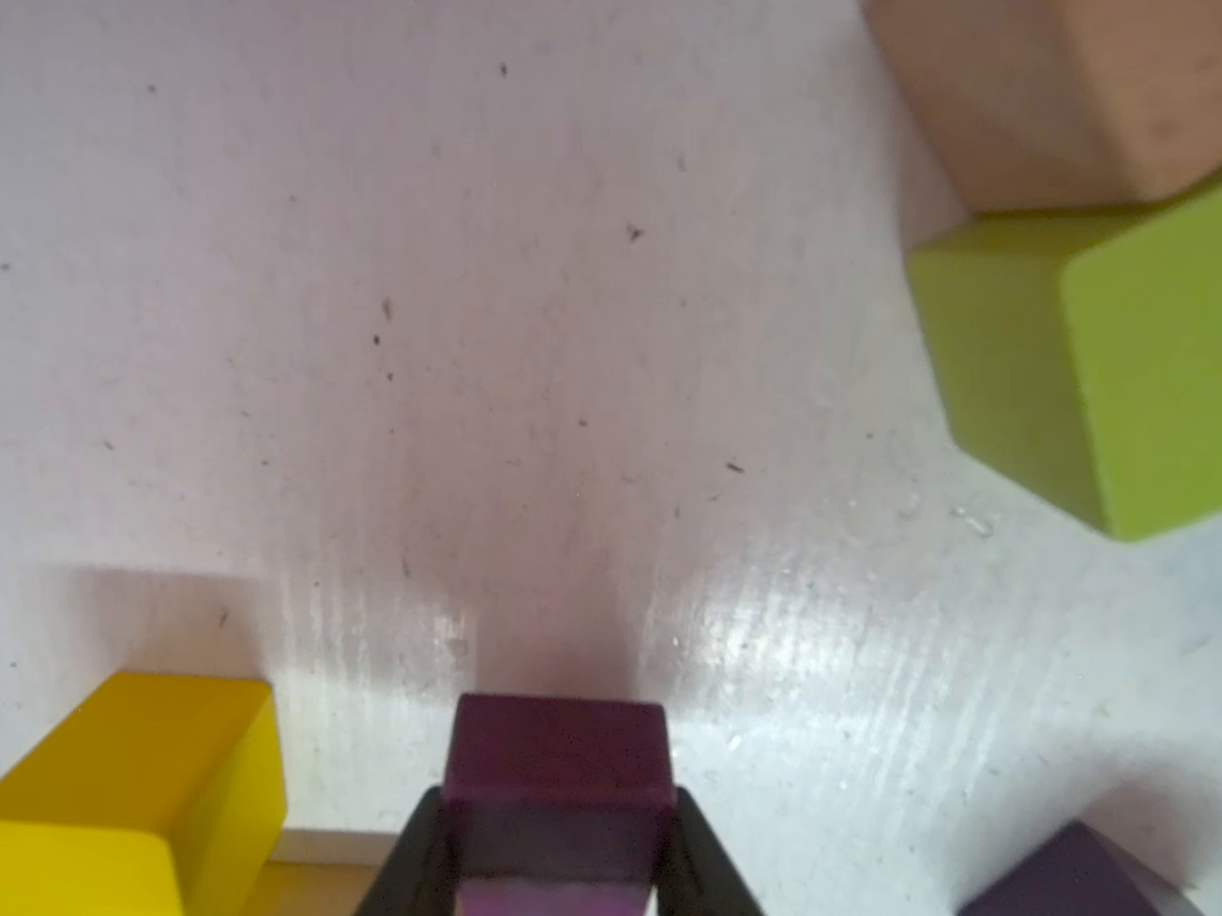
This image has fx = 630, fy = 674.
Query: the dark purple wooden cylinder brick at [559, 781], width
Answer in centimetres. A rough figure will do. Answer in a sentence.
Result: For the dark purple wooden cylinder brick at [559, 781], the width is 3 centimetres.
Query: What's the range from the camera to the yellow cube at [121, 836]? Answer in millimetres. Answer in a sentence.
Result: In this image, the depth of the yellow cube at [121, 836] is roughly 83 millimetres.
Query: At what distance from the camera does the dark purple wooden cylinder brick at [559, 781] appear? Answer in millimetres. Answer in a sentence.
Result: The camera sees the dark purple wooden cylinder brick at [559, 781] at a depth of 83 millimetres.
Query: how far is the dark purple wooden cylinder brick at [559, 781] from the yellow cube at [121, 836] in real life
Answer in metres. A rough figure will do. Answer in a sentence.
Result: Between the yellow cube at [121, 836] and the dark purple wooden cylinder brick at [559, 781], the distance is 0.06 metres.
